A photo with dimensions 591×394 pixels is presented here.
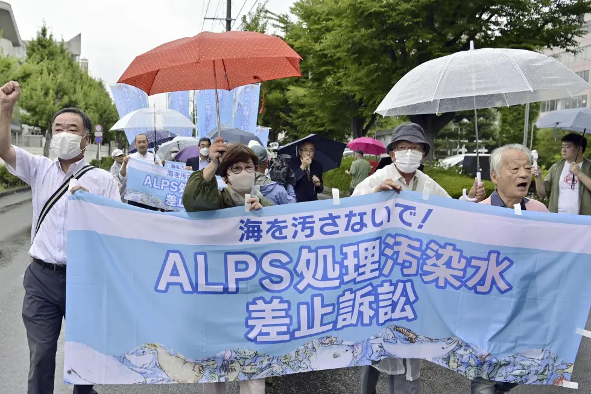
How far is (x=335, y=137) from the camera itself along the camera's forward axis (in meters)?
28.3

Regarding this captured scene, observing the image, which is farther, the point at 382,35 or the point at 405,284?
the point at 382,35

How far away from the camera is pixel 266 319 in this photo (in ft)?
9.91

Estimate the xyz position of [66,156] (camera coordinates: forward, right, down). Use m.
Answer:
(3.06, -1.35, -0.24)

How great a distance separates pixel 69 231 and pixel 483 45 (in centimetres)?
1428

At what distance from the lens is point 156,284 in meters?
2.96

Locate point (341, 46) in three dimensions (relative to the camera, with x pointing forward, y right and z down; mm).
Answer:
(17766, 1554, -5146)

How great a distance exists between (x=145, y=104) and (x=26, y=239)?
28.7ft

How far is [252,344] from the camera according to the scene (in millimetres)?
3006

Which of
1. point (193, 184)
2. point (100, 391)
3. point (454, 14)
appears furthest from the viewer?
point (454, 14)

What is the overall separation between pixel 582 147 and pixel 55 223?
18.3ft

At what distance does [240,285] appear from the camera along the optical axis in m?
3.02

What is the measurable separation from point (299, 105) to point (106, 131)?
27.6 m

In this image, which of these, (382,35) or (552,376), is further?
(382,35)

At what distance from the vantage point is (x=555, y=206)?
20.1 ft

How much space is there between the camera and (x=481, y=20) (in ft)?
47.3

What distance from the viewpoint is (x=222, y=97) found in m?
16.9

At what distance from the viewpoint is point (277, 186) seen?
4.58 meters

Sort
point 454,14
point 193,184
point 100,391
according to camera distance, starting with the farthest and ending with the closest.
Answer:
point 454,14
point 100,391
point 193,184

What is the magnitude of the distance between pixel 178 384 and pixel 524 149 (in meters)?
2.95

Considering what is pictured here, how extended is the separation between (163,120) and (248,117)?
6245 millimetres

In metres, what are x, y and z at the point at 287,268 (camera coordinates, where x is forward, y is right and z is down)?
(3.04, -0.05, 0.42)

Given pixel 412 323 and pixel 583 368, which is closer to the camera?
pixel 412 323
